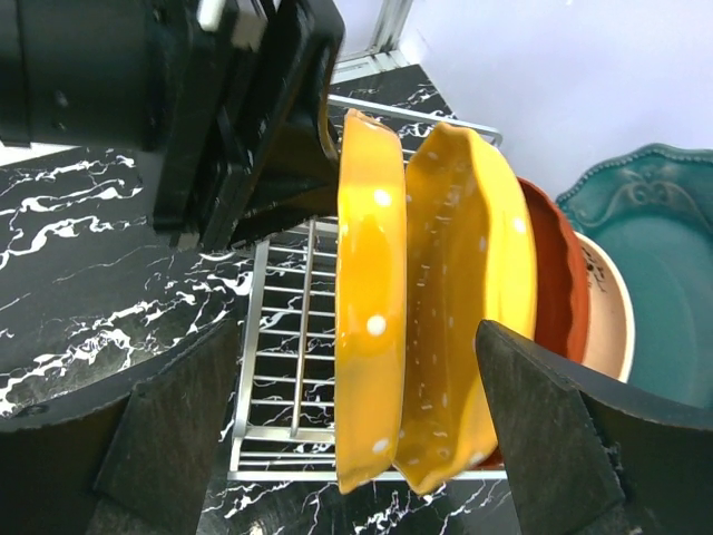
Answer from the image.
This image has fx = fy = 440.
Input: Work out how far the surface at (90, 22) is from the surface at (181, 508). Round it.
Output: 12 cm.
Input: Which one's further back, the surface at (90, 22) or the surface at (580, 292)?
Output: The surface at (580, 292).
Input: From this vantage point, how far off is the surface at (114, 93)? Round it.
Output: 12 cm.
Input: Which is the more distant of the surface at (280, 113) and the surface at (290, 319)?
Output: The surface at (290, 319).
Input: What's the camera's distance to the surface at (181, 508)? Round it.
Output: 10 cm.
Input: Depth estimate for the surface at (314, 90), please. Round it.
Output: 13 cm.
Input: How far are the surface at (580, 292) and the surface at (290, 319) from each other? Round it.
Output: 36 cm.
